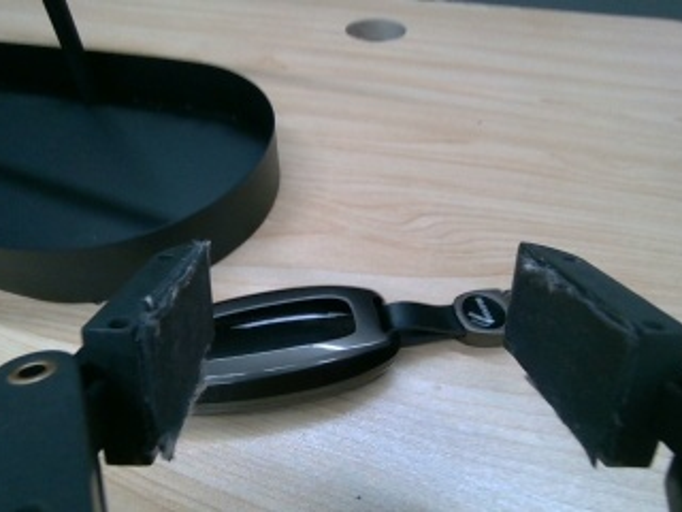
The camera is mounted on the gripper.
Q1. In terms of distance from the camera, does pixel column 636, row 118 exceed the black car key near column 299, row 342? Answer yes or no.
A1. yes

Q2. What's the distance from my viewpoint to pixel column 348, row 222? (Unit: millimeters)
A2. Pixel column 348, row 222 appears at a camera distance of 214 mm.

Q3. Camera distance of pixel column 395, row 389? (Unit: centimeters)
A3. Pixel column 395, row 389 is at a depth of 16 cm.

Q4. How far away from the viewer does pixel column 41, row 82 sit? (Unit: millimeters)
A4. Looking through the camera, pixel column 41, row 82 is about 291 mm away.

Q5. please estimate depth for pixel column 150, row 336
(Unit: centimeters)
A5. Relative to the camera, pixel column 150, row 336 sits at a depth of 7 cm.

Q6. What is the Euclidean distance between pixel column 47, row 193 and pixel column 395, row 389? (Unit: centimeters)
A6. Measured in 3D, the distance from pixel column 47, row 193 to pixel column 395, row 389 is 19 cm.

